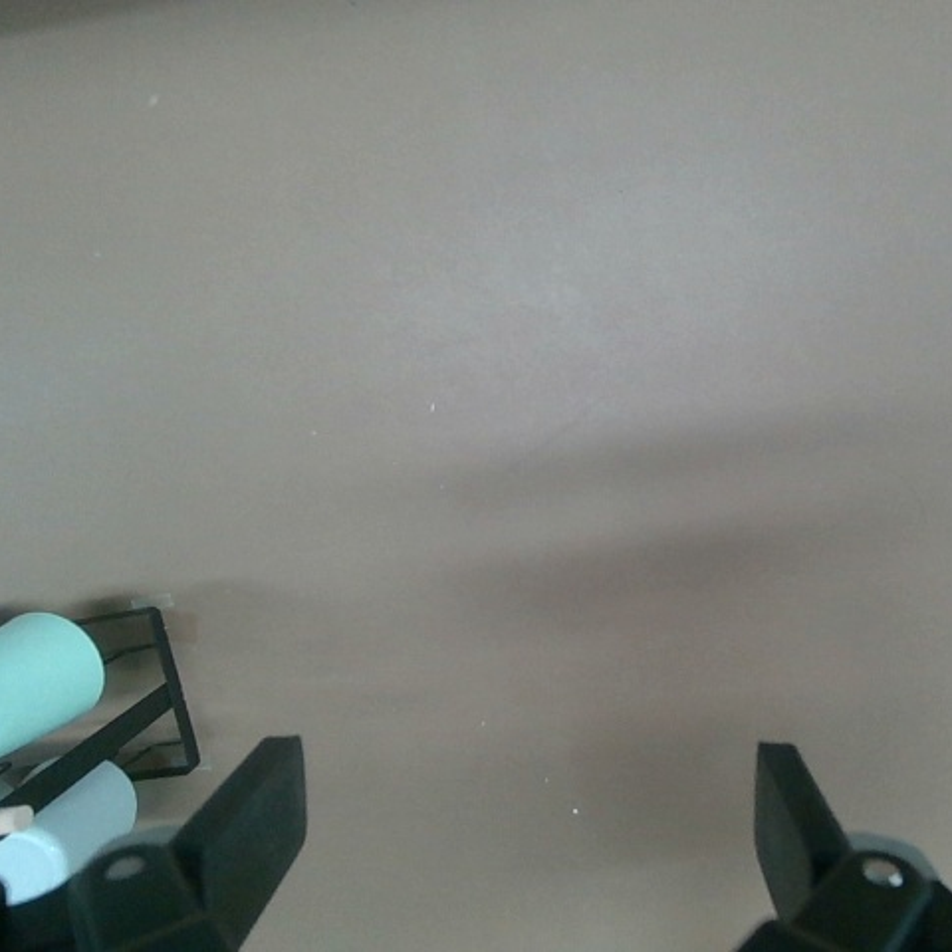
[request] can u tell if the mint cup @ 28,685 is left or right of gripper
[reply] left
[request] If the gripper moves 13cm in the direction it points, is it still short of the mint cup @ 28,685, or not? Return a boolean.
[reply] true
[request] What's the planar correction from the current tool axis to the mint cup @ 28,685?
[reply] left by 31.5cm and down by 9.4cm
